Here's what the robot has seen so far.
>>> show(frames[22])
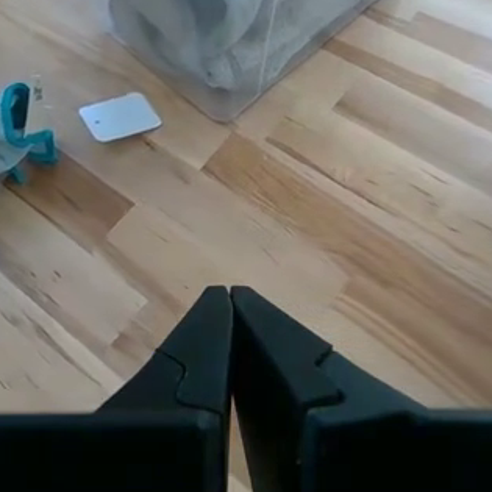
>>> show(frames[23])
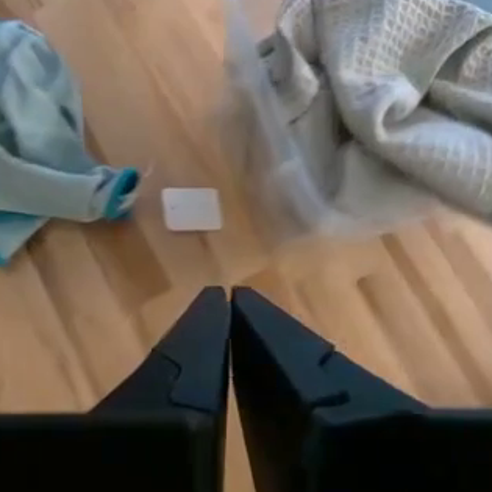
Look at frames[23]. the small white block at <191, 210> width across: 4.8 centimetres.
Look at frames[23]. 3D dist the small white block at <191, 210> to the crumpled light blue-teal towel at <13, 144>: 15.0 centimetres.
